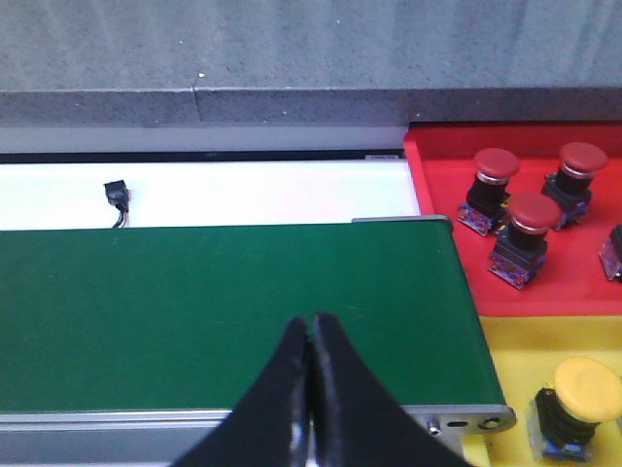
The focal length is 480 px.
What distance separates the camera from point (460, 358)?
0.291 meters

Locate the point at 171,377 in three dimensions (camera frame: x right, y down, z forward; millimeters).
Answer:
(-81, 93, 288)

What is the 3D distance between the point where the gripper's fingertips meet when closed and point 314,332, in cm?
1.6

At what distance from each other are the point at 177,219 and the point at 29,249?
14.7cm

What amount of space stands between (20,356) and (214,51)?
14.81 inches

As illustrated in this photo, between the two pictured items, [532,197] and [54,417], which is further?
[532,197]

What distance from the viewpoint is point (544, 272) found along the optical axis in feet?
1.373

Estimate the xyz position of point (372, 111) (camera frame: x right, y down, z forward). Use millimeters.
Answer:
(67, -114, 492)

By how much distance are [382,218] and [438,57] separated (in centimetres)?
23.4

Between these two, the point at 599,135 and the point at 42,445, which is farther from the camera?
the point at 599,135

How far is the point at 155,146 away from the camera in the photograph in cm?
55.5

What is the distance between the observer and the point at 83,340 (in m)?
0.308

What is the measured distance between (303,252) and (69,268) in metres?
0.171

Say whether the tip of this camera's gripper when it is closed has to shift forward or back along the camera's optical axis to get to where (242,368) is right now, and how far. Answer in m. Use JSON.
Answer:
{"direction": "forward", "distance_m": 0.174}

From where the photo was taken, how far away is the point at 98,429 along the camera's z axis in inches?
11.04

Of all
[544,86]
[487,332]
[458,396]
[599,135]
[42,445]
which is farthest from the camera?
[599,135]

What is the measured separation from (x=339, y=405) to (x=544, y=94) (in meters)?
0.482

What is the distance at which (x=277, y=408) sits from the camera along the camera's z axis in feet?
0.245

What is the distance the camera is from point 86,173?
0.547 meters

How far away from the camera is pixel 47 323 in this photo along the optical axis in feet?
1.041

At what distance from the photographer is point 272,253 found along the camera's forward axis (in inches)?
14.01

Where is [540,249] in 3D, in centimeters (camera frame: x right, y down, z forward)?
(18.6, 2.2, 38.5)

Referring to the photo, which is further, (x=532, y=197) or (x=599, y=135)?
(x=599, y=135)

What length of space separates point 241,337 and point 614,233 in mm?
321

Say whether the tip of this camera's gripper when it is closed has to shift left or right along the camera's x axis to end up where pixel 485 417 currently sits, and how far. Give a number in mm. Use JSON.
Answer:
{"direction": "right", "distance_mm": 96}

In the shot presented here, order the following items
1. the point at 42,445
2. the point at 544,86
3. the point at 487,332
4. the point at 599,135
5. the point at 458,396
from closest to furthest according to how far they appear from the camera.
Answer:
the point at 458,396, the point at 42,445, the point at 487,332, the point at 544,86, the point at 599,135

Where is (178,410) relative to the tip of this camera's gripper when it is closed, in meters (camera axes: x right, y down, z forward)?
(-0.077, 0.075, 0.158)
